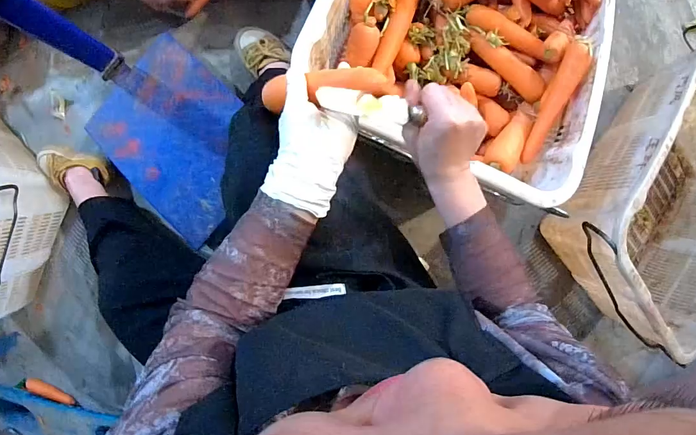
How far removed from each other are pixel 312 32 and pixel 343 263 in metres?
0.31

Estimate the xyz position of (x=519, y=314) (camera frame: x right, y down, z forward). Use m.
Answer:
(0.188, 0.111, 0.397)

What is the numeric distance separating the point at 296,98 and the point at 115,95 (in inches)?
23.77

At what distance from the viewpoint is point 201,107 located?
2.466ft

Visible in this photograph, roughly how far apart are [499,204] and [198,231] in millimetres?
652

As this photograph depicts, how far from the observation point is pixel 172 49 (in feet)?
2.40

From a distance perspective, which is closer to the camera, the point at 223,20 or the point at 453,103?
the point at 453,103

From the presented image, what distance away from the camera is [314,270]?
1.447 feet

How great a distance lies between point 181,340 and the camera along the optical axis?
331mm

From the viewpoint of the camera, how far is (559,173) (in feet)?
1.83

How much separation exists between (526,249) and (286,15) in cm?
80.2

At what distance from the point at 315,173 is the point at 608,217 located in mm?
557

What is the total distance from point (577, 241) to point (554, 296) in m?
0.29

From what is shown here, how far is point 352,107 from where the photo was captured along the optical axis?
0.35 metres

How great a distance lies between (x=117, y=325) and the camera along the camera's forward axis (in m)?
0.58

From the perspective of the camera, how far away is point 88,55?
631mm

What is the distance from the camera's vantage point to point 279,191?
0.36 meters

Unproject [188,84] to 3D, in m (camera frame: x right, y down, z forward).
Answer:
(-0.334, -0.271, 0.741)

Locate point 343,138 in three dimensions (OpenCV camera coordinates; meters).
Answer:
(-0.005, -0.075, 0.372)
